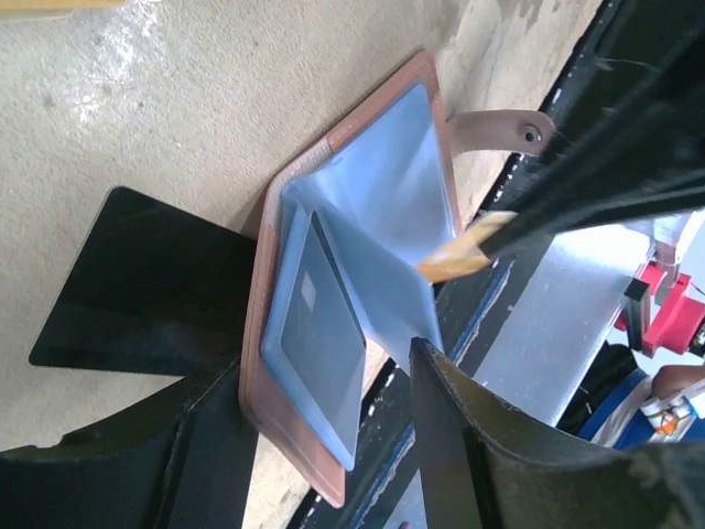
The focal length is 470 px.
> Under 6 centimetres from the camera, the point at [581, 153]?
nope
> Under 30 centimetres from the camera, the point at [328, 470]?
yep
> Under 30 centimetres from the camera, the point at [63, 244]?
yep
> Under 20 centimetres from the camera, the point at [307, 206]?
yep
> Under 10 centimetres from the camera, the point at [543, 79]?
nope
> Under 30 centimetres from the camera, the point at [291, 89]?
yep
